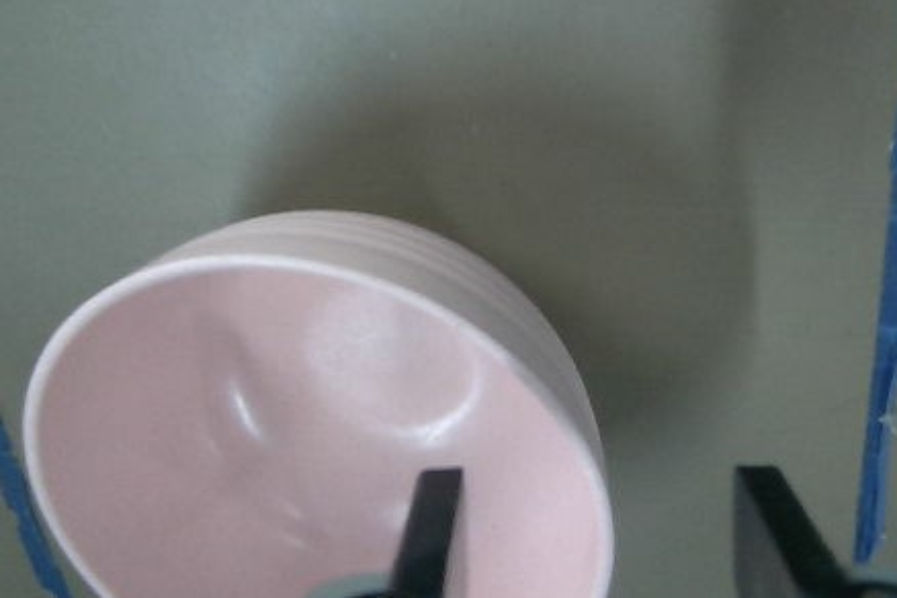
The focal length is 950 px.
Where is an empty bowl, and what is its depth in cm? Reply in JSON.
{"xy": [261, 445], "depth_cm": 24.3}
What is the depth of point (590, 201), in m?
0.209
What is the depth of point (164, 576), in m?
0.215
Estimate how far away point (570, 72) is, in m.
0.197
